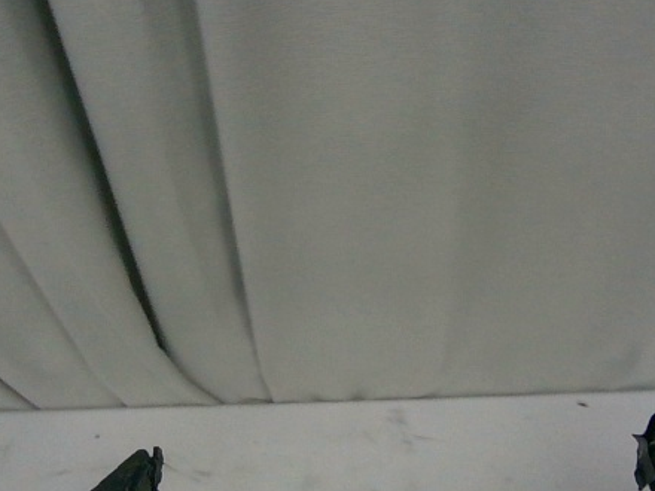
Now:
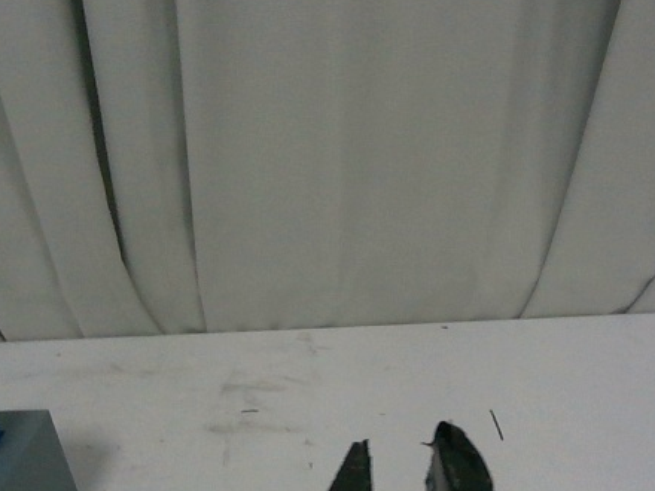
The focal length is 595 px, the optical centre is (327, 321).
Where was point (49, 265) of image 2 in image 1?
[71, 345]
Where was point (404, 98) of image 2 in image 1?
[569, 142]
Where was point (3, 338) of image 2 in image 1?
[36, 408]
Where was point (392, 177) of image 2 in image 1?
[535, 245]
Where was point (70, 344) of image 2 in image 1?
[110, 418]
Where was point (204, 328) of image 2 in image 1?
[270, 398]
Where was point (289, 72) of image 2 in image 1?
[386, 112]
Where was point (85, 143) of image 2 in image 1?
[90, 221]
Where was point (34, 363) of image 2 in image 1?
[69, 450]
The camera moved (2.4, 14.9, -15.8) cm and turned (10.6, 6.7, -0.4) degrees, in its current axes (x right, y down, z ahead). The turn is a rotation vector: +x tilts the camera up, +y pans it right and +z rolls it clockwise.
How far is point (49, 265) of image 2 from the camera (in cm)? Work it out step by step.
Same point in image 1: (71, 345)
Lens distortion: small
Corrected for the turn = (71, 345) rotated by (-10.6, -6.7, 0.4) degrees = (-25, 460)
Disparity in y = 460 − 265 = 195 px
Pixels from centre = 460 − 321 = 139 px
Depth = (focal length × move down − pixels from centre × move ahead) ÷ disparity = (595 × 14.9 − 139 × (-15.8)) ÷ 195 = (8865.5 − (-2196.2)) ÷ 195 = 11061.7 ÷ 195 = 56.7 cm
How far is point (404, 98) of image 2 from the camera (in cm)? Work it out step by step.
Same point in image 1: (569, 142)
Lens distortion: small
Corrected for the turn = (569, 142) rotated by (-10.6, -6.7, 0.4) degrees = (485, 263)
Disparity in y = 263 − 98 = 165 px
Pixels from centre = 263 − 321 = -58 px
Depth = (focal length × move down − pixels from centre × move ahead) ÷ disparity = (595 × 14.9 − (-58) × (-15.8)) ÷ 165 = (8865.5 − 916.4) ÷ 165 = 7949.1 ÷ 165 = 48.2 cm
